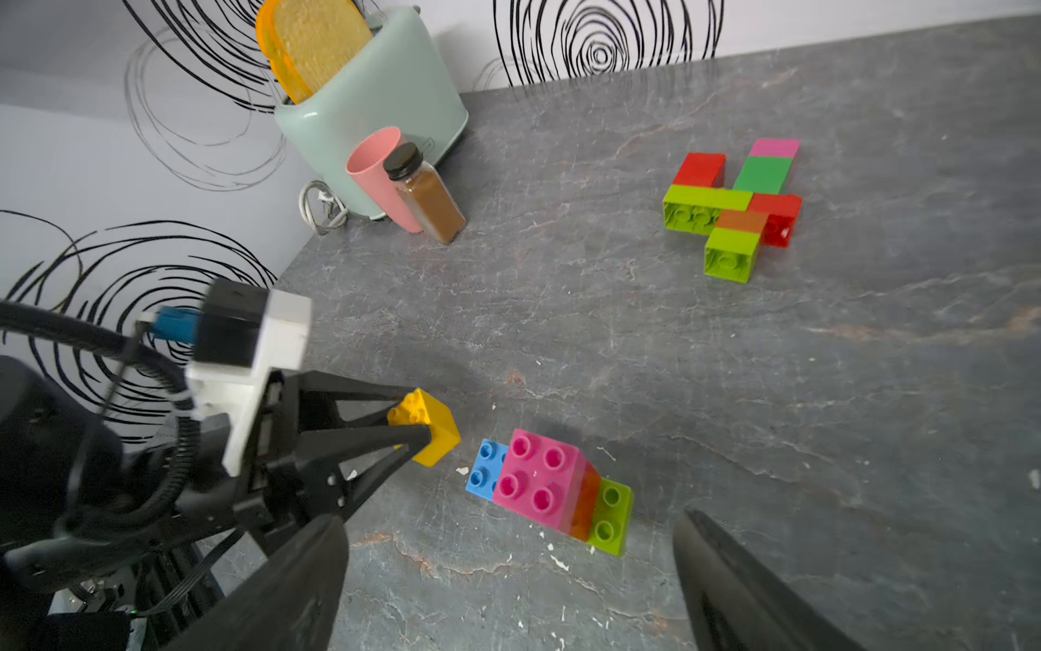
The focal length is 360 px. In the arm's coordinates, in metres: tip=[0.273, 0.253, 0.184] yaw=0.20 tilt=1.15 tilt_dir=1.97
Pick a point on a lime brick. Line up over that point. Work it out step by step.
Lime brick: at (611, 513)
Where the gripper would land: (623, 580)
Gap right in the image ≈ 0.007 m, ignoring height (the point only appears left of the landing spot because of the viewpoint)
Gap up in the image ≈ 0.024 m
Image right, in the arm's axes = (cos(yaw), sin(yaw)) = (cos(0.20), sin(0.20)) = (0.980, 0.199)
Image up, in the arm's axes = (-sin(yaw), cos(yaw)) = (-0.199, 0.980)
Move = gap right * image right + gap up * image up = 0.007 * (0.980, 0.199) + 0.024 * (-0.199, 0.980) = (0.002, 0.025) m
Target = tip + move = (0.273, 0.253) + (0.002, 0.025) = (0.275, 0.278) m
Distance to move = sqrt(0.002^2 + 0.025^2) = 0.025 m
Lined up already (within 0.02 m)? 0.025 >= 0.02, so no
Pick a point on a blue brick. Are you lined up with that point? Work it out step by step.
Blue brick: at (486, 468)
Where the gripper would land: (623, 580)
Gap right in the image ≈ -0.065 m
Gap up in the image ≈ 0.052 m
Image right, in the arm's axes = (cos(yaw), sin(yaw)) = (cos(0.20), sin(0.20)) = (0.980, 0.199)
Image up, in the arm's axes = (-sin(yaw), cos(yaw)) = (-0.199, 0.980)
Move = gap right * image right + gap up * image up = -0.065 * (0.980, 0.199) + 0.052 * (-0.199, 0.980) = (-0.074, 0.038) m
Target = tip + move = (0.273, 0.253) + (-0.074, 0.038) = (0.199, 0.291) m
Distance to move = sqrt((-0.074)^2 + 0.038^2) = 0.083 m
Lined up (within 0.02 m)? 0.083 >= 0.02, so no
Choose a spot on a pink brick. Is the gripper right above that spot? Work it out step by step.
Pink brick: at (538, 479)
Where the gripper would land: (623, 580)
Gap right in the image ≈ -0.012 m
Gap up in the image ≈ 0.027 m
Image right, in the arm's axes = (cos(yaw), sin(yaw)) = (cos(0.20), sin(0.20)) = (0.980, 0.199)
Image up, in the arm's axes = (-sin(yaw), cos(yaw)) = (-0.199, 0.980)
Move = gap right * image right + gap up * image up = -0.012 * (0.980, 0.199) + 0.027 * (-0.199, 0.980) = (-0.017, 0.024) m
Target = tip + move = (0.273, 0.253) + (-0.017, 0.024) = (0.256, 0.277) m
Distance to move = sqrt((-0.017)^2 + 0.024^2) = 0.029 m
Lined up (within 0.02 m)? 0.029 >= 0.02, so no
